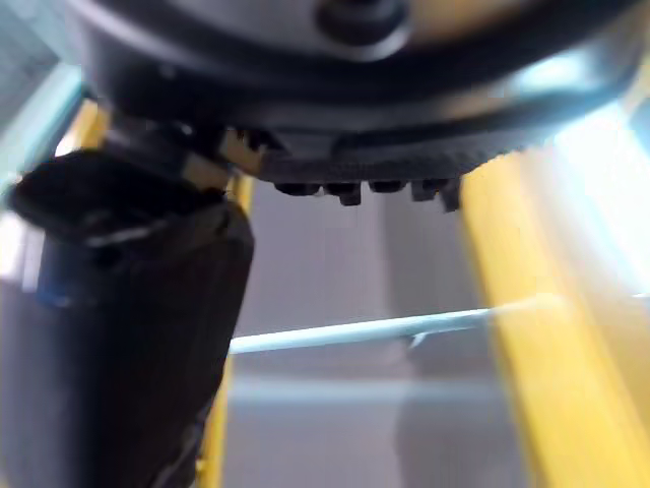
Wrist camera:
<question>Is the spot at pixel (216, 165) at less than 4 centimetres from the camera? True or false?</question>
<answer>False</answer>
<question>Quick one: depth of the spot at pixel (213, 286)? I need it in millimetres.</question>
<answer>Around 62 millimetres</answer>
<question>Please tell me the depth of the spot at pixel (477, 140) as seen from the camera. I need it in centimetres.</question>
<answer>Around 5.8 centimetres</answer>
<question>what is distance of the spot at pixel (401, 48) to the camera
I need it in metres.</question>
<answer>Around 0.043 metres</answer>
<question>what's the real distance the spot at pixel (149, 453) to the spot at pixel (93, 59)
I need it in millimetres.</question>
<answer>Around 72 millimetres</answer>
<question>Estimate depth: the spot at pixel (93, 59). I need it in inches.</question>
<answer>Around 1.9 inches</answer>
